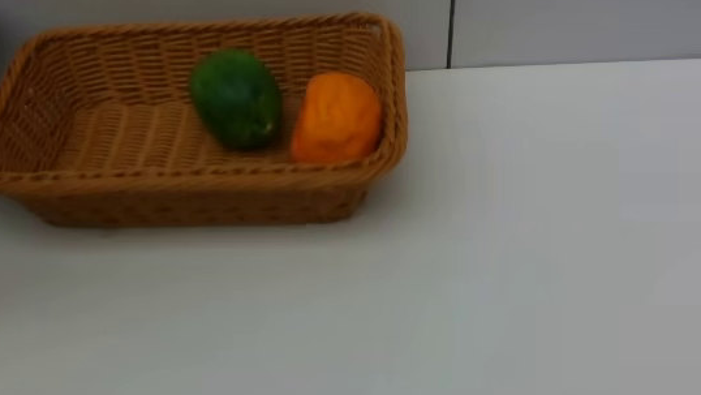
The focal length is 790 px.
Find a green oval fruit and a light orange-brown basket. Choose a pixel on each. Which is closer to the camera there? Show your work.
Green oval fruit: at (237, 98), depth ≈ 59.9 cm
Light orange-brown basket: at (90, 134), depth ≈ 66.6 cm
Depths: 59.9 < 66.6
Answer: green oval fruit
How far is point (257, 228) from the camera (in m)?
0.578
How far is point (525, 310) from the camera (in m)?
0.509
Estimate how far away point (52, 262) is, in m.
0.569
